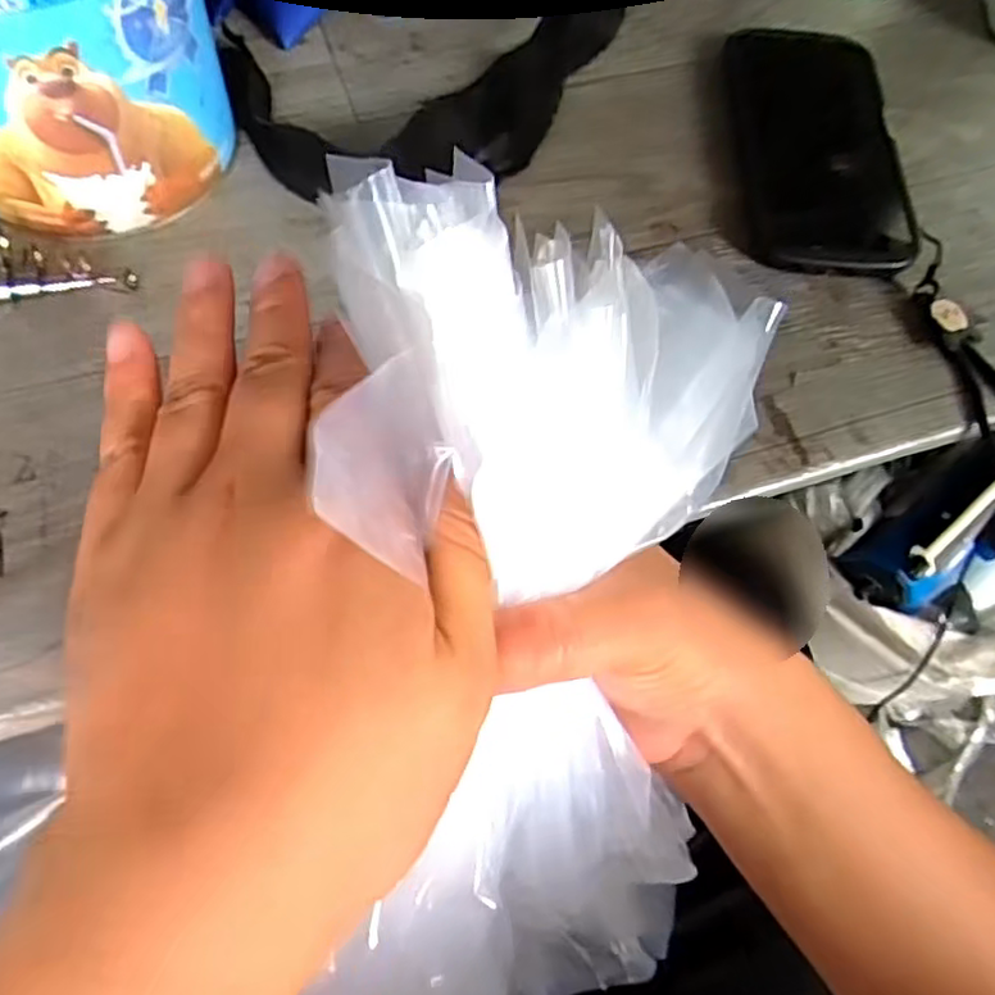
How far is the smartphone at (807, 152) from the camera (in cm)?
42.1
